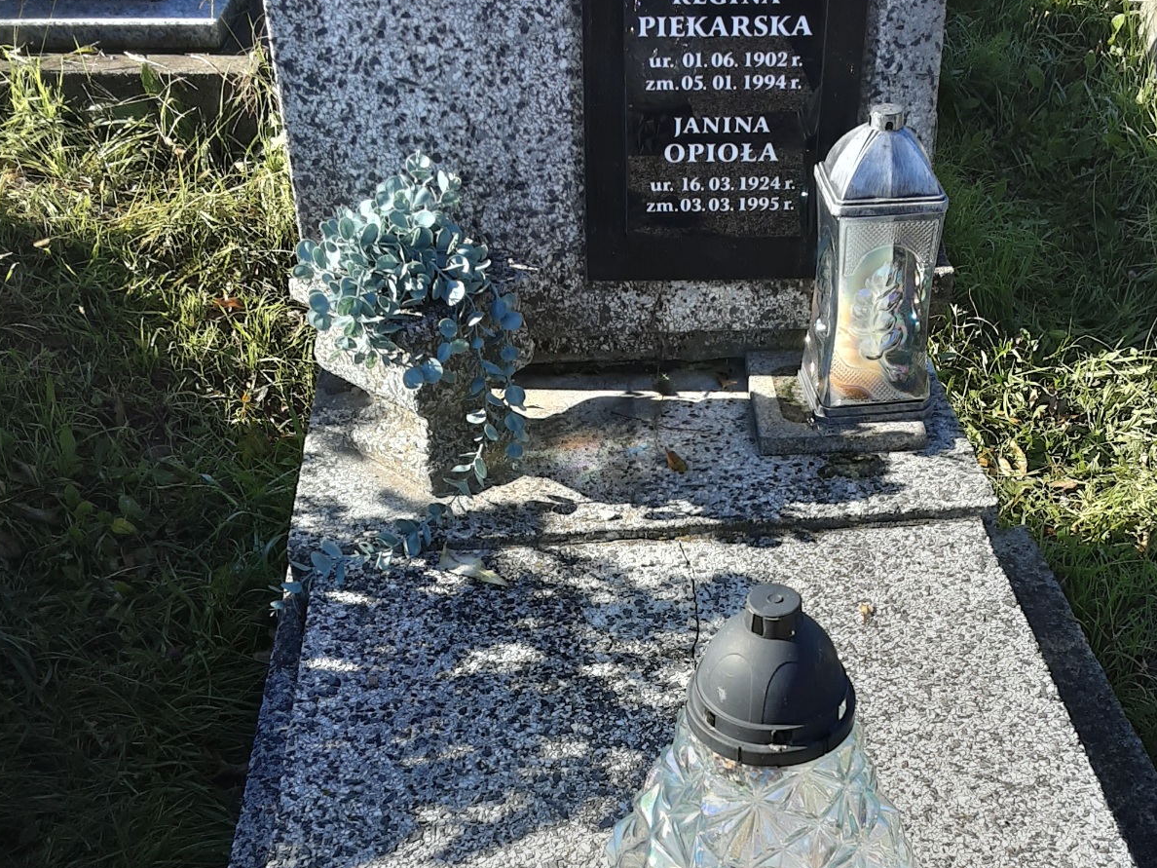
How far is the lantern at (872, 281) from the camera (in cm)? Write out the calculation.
Edges: (888, 103), (862, 418)
True size ≈ 34.6 cm
Size in pixels = √((888 - 862)² + (418 - 103)²) = 316 px
Focal length ≈ 1540 px
Depth = focal length · true size / size in pixels = 1540 · 34.6 / 316 = 168.6 cm
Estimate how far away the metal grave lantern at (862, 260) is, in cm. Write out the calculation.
Edges: (887, 103), (862, 418)
True size ≈ 34.6 cm
Size in pixels = √((887 - 862)² + (418 - 103)²) = 316 px
Depth = focal length · true size / size in pixels = 1540 · 34.6 / 316 = 168.6 cm
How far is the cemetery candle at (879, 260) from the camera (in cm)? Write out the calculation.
Edges: (887, 102), (861, 418)
True size ≈ 34.8 cm
Size in pixels = √((887 - 861)² + (418 - 102)²) = 317 px
Depth = focal length · true size / size in pixels = 1540 · 34.8 / 317 = 169.1 cm
